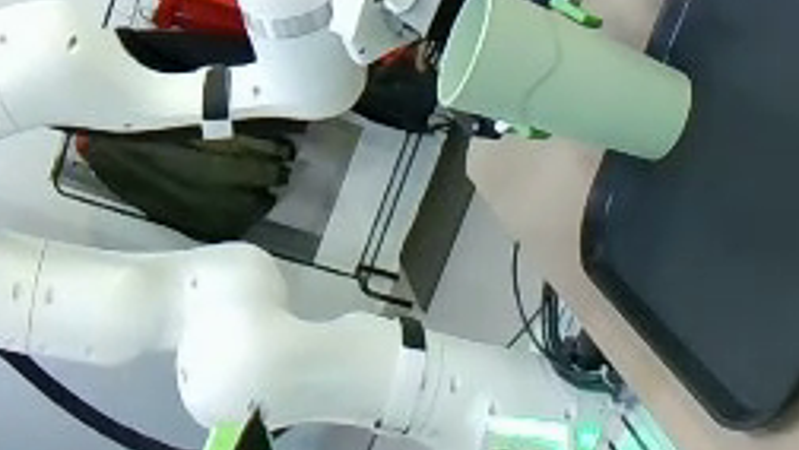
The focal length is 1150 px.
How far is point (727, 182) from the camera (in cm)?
69.8
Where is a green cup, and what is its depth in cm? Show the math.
Pixel: (521, 64)
Endpoints: (450, 37), (677, 136)
Apparent size = √((677 − 450)² + (136 − 37)²) = 248 px
True size ≈ 16.7 cm
Distance = focal length × true size ÷ apparent size = 1150 × 16.7 ÷ 248 = 77.4 cm
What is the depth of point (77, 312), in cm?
98.6
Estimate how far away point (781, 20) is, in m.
0.702
